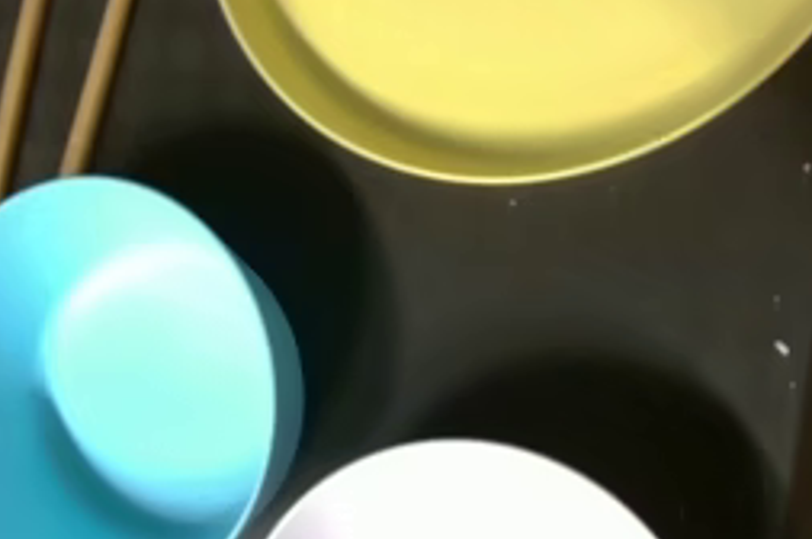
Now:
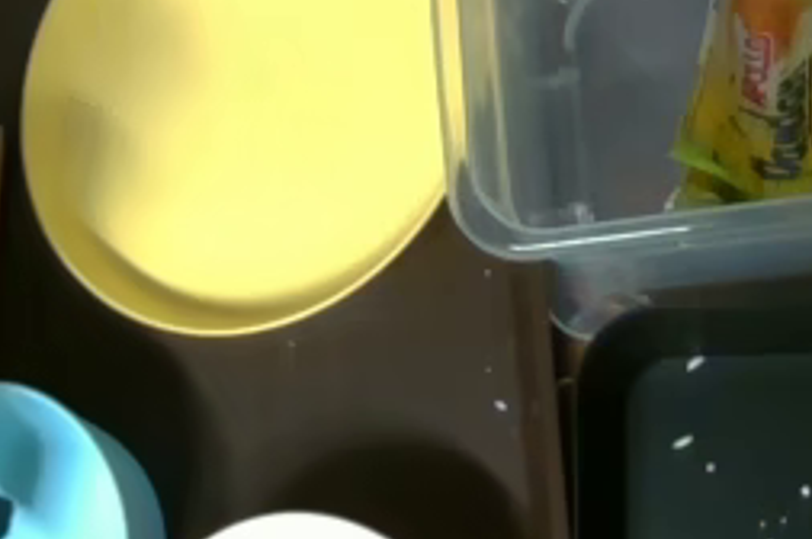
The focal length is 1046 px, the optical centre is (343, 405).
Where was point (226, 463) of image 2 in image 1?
[397, 339]
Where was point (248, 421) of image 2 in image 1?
[436, 292]
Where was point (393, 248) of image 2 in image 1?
[690, 109]
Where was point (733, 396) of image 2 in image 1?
out of view
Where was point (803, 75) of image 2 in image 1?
out of view
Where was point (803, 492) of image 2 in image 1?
out of view
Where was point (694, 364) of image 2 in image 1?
out of view
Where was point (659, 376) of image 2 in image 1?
out of view
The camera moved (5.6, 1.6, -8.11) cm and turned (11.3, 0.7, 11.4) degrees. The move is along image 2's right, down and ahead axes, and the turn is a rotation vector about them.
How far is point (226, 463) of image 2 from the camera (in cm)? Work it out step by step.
Same point in image 1: (397, 339)
Lens distortion: small
With the camera's turn undone = (397, 339) rotated by (-11.3, -0.7, -11.4) degrees = (391, 537)
Parallax in x = 391 - 226 = 165 px
Pixels from centre = 391 - 343 = 48 px
Depth = (focal length × move right - pixels from centre × move ahead) / parallax = (1046 × 5.6 - 48 × (-8.11)) / 165 = (5857.6 - (-389.28)) / 165 = 6246.88 / 165 = 37.9 cm
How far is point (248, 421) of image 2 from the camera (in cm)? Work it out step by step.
Same point in image 1: (436, 292)
Lens distortion: small
With the camera's turn undone = (436, 292) rotated by (-11.3, -0.7, -11.4) degrees = (419, 483)
Parallax in x = 419 - 248 = 171 px
Pixels from centre = 419 - 343 = 76 px
Depth = (focal length × move right - pixels from centre × move ahead) / parallax = (1046 × 5.6 - 76 × (-8.11)) / 171 = (5857.6 - (-616.36)) / 171 = 6473.96 / 171 = 37.9 cm
